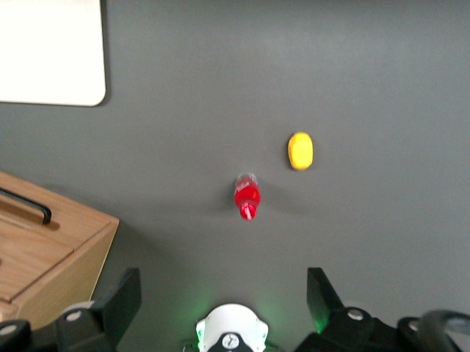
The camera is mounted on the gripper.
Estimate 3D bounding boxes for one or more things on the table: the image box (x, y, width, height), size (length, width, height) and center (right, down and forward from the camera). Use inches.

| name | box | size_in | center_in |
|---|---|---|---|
| red bottle | [234, 173, 27, 48] | [1.8, 1.4, 7.5] | [1.0, 1.3, 22.3] |
| yellow oval object | [288, 132, 26, 38] | [3.1, 2.0, 1.6] | [5.6, -2.2, 24.4] |

